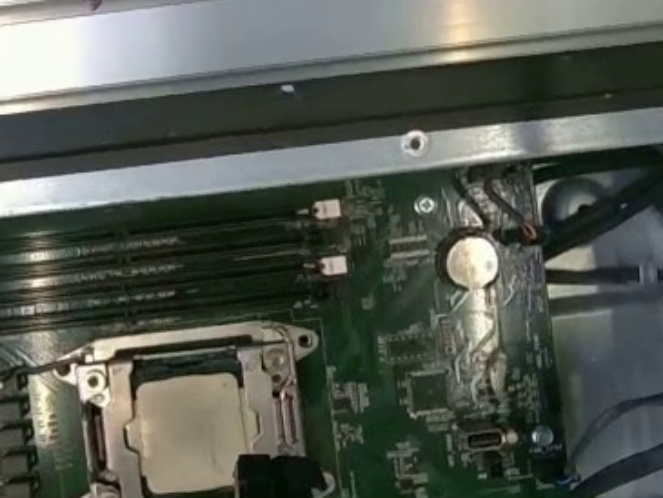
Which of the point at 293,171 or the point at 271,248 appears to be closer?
the point at 293,171

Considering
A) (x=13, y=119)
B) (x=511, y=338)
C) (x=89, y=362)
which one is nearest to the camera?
(x=13, y=119)

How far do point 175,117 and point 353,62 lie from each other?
7.80 inches

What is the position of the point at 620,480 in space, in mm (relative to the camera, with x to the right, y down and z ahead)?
(93, 75, 252)

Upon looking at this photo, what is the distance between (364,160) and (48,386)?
193mm

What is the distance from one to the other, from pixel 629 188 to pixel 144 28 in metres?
0.21

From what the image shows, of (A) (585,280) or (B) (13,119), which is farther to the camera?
(A) (585,280)

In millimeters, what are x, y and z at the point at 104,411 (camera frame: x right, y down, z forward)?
(-86, 62, 268)

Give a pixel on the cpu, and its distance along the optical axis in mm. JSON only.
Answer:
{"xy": [198, 429], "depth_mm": 272}

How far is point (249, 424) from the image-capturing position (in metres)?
0.28

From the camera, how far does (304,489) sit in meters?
0.14

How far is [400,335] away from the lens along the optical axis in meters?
0.29

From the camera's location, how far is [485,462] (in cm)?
29.6

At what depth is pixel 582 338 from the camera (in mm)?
316

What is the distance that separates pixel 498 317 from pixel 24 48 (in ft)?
0.74

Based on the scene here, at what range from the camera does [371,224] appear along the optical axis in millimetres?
287

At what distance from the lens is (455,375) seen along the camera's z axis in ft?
0.96

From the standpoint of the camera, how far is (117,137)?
0.13 m
